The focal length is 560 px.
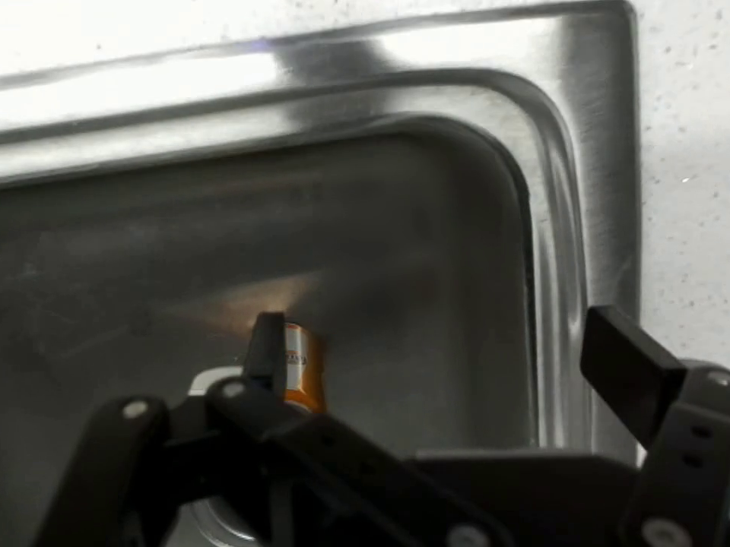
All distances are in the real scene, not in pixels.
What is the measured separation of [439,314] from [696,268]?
12.9cm

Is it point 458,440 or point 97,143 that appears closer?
point 97,143

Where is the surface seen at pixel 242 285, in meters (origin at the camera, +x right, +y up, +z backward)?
(-0.058, -0.006, -0.261)

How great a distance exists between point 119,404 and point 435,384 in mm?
202

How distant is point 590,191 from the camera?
26.0cm

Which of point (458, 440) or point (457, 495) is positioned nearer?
point (457, 495)

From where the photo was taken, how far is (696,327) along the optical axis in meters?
0.30

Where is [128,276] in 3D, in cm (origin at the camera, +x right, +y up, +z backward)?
(-11.0, -0.2, -25.3)

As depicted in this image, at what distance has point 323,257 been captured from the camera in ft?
0.86

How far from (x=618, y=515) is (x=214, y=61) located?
20.6cm

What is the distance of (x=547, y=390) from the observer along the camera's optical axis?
0.29 m

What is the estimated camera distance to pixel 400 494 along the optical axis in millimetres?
80

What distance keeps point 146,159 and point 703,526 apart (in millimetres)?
218

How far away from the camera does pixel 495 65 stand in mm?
237

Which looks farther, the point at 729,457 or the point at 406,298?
the point at 406,298

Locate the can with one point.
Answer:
[306, 365]

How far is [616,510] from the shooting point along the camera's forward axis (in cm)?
8.7

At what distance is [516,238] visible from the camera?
268mm
